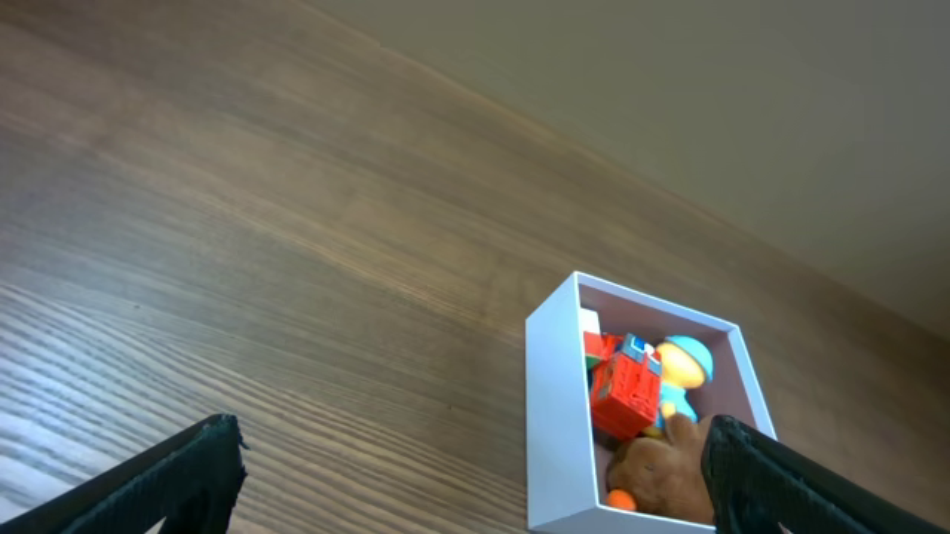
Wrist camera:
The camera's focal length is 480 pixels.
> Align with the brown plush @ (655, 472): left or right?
Hmm, right.
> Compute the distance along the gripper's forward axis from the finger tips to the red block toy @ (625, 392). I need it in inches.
It's 9 inches.
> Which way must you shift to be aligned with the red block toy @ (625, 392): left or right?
Right, judging by the image.
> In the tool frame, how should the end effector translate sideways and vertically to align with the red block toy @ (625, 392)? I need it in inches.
You'd move 5 inches to the right and 8 inches down.
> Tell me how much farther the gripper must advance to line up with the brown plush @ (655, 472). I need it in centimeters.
About 19 centimeters, forward only.
